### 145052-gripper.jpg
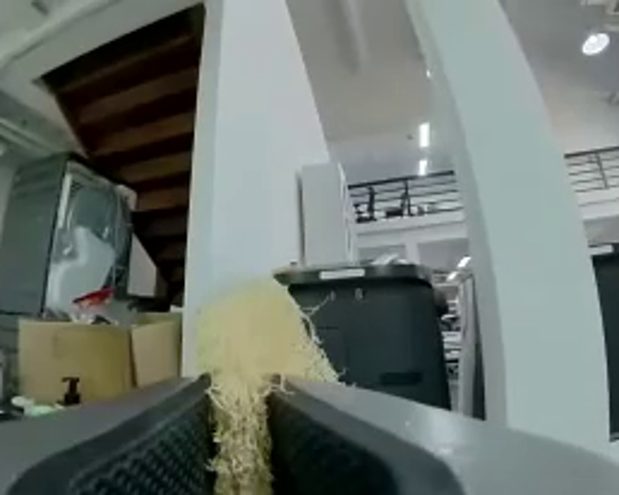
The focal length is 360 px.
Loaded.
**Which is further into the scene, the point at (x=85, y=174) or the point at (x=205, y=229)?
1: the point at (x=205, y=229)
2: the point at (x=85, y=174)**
2

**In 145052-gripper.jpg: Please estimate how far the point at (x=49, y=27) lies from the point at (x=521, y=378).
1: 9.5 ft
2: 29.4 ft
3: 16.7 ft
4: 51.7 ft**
1

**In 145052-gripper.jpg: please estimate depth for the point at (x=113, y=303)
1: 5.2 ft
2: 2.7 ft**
1

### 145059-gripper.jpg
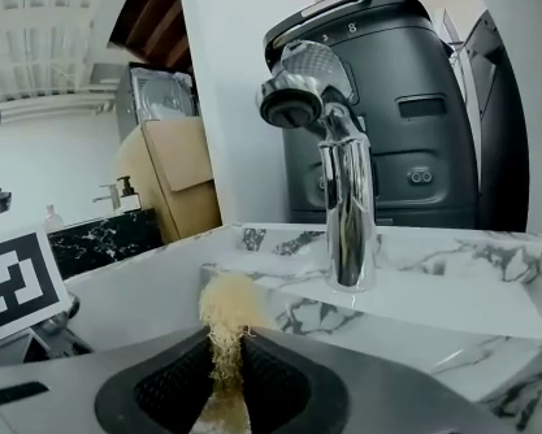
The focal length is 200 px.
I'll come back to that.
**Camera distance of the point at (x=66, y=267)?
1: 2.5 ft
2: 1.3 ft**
2

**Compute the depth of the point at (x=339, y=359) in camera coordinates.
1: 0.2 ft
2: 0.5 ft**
1

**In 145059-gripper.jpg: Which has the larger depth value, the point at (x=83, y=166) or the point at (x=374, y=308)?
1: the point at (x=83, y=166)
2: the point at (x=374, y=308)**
1

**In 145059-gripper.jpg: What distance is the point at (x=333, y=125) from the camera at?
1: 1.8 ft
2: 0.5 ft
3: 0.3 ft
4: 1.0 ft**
2

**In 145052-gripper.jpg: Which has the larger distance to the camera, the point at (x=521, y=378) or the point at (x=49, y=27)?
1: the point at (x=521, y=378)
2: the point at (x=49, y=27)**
2

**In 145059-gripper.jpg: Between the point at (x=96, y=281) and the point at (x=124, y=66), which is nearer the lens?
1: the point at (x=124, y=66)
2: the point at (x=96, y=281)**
2

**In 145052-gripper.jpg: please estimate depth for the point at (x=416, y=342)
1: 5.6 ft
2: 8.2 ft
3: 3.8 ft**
3

